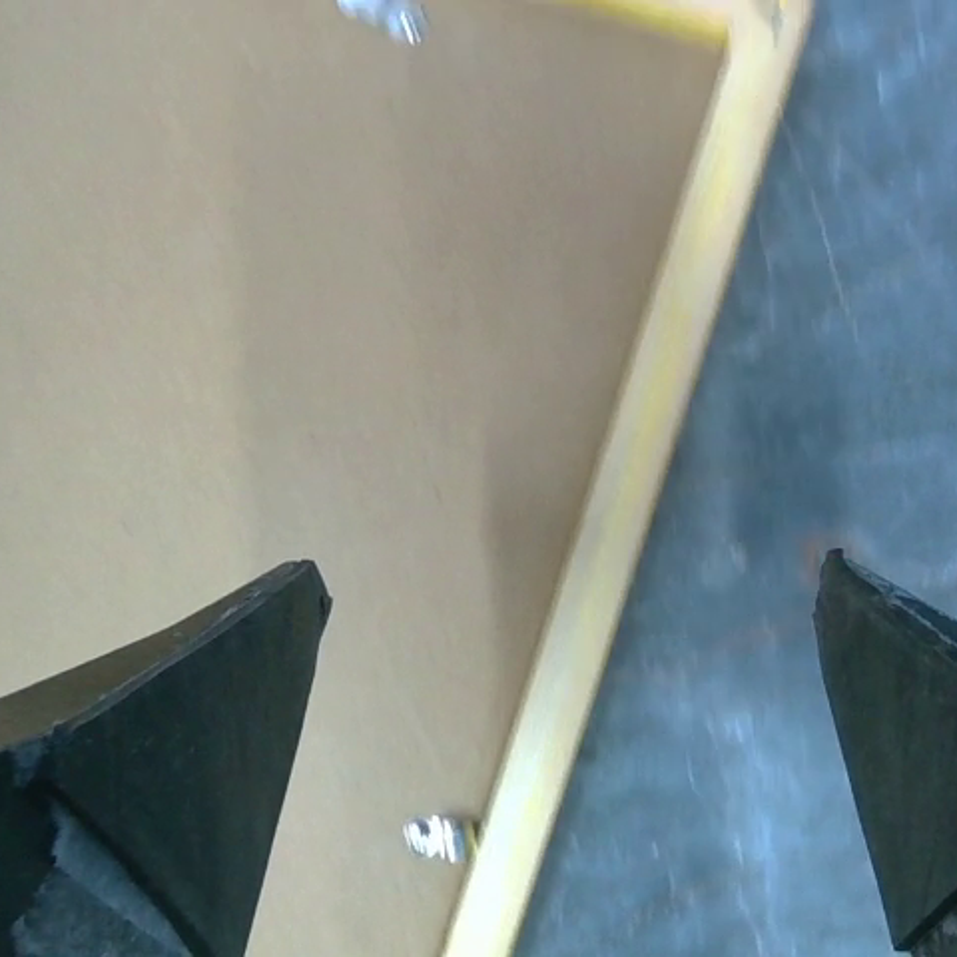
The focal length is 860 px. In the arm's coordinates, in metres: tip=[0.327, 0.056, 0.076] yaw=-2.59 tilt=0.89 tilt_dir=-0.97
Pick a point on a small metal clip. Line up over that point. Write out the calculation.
Small metal clip: pixel (441, 836)
Where the gripper would land: (583, 548)
Gap right in the picture ≈ -0.036 m
Gap up in the picture ≈ -0.074 m
Picture right, in the arm's axes = (cos(yaw), sin(yaw)) = (cos(-2.59), sin(-2.59)) = (-0.852, -0.524)
Picture up, in the arm's axes = (-sin(yaw), cos(yaw)) = (0.524, -0.852)
Move = gap right × picture right + gap up × picture up = -0.036 × (-0.852, -0.524) + (-0.074) × (0.524, -0.852) = (-0.008, 0.082) m
Target = tip + move = (0.327, 0.056) + (-0.008, 0.082) = (0.319, 0.138) m
Distance to move = √((-0.008)² + 0.082²) = 0.082 m
Lined up before the move (within 0.02 m)? 0.082 ≥ 0.02, so no
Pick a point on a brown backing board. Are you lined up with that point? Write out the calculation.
Brown backing board: pixel (196, 264)
Where the gripper would land: (583, 548)
Gap right in the picture ≈ -0.100 m
Gap up in the picture ≈ 0.073 m
Picture right, in the arm's axes = (cos(yaw), sin(yaw)) = (cos(-2.59), sin(-2.59)) = (-0.852, -0.524)
Picture up, in the arm's axes = (-sin(yaw), cos(yaw)) = (0.524, -0.852)
Move = gap right × picture right + gap up × picture up = -0.100 × (-0.852, -0.524) + 0.073 × (0.524, -0.852) = (0.123, -0.010) m
Target = tip + move = (0.327, 0.056) + (0.123, -0.010) = (0.450, 0.046) m
Distance to move = √(0.123² + (-0.010)²) = 0.123 m
Lined up (within 0.02 m)? 0.123 ≥ 0.02, so no
